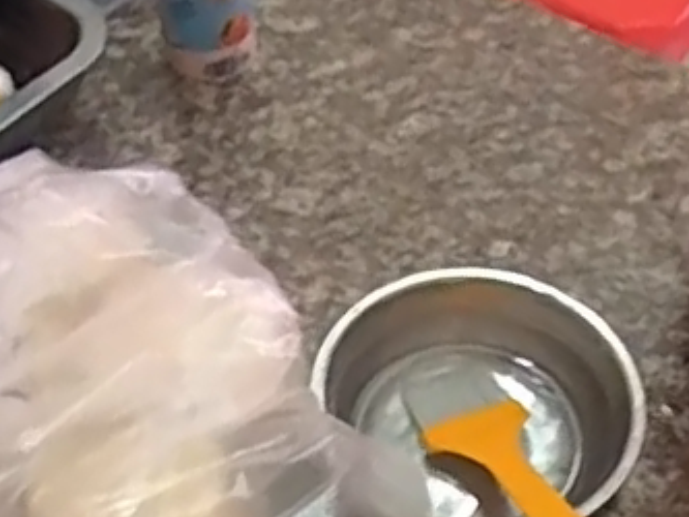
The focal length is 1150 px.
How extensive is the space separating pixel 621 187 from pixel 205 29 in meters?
0.21

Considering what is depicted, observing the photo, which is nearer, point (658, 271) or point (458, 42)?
point (658, 271)

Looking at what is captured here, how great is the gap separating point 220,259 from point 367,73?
0.730 feet

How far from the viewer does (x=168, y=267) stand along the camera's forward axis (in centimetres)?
38.7

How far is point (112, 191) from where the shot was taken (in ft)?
1.31

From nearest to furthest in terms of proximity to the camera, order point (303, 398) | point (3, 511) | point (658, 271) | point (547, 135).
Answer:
point (3, 511), point (303, 398), point (658, 271), point (547, 135)

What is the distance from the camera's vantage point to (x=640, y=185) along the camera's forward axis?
553 millimetres

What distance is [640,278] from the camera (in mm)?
514

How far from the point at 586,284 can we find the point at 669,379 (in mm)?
60

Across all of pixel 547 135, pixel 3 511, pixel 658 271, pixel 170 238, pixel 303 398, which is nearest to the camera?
pixel 3 511

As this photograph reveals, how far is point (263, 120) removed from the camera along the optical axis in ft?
1.91

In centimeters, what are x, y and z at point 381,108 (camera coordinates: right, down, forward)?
(1.9, -7.4, 58.8)

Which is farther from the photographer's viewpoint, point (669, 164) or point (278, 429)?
point (669, 164)

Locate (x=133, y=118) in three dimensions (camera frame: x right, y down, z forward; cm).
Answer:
(-10.4, -6.8, 58.2)

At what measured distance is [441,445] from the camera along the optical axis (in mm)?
442

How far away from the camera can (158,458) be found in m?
0.36

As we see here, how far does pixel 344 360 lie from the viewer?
0.45 meters

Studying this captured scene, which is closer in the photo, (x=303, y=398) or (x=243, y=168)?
(x=303, y=398)

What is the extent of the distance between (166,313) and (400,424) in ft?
0.40

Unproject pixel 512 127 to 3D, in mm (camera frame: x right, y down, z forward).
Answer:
(83, -64, 578)

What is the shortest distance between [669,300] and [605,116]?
0.387 ft

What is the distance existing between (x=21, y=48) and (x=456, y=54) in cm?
21.6

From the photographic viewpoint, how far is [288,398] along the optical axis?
14.78 inches
